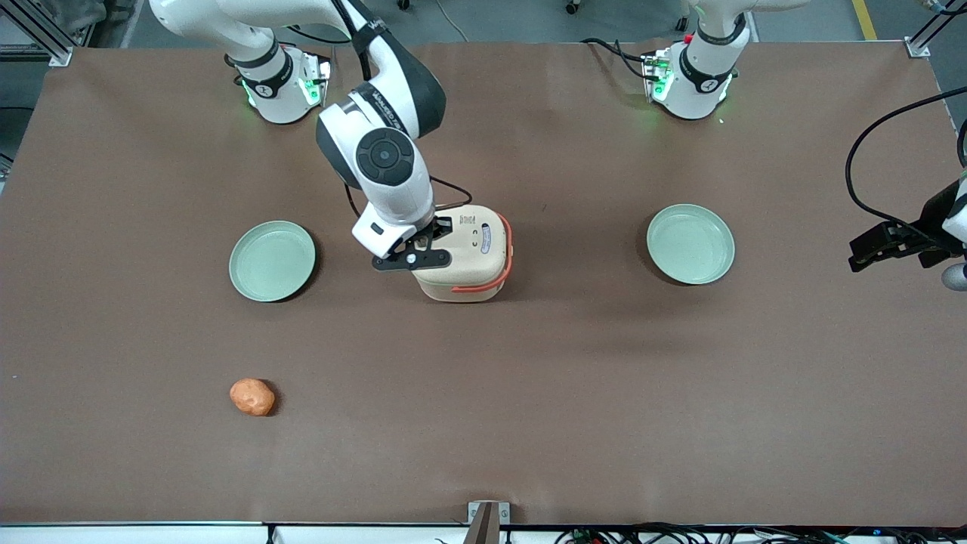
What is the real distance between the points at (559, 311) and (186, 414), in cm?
81.9
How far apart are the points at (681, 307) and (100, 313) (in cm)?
130.1
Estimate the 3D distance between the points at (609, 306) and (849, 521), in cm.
59.7
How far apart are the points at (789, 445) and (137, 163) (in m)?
1.641
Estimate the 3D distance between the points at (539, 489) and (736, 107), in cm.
104.8
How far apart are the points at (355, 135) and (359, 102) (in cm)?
6.3
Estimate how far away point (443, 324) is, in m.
1.101
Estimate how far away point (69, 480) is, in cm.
99.8
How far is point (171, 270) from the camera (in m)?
1.160
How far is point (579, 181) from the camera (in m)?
1.221
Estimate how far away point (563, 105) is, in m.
1.300
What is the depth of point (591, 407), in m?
1.029
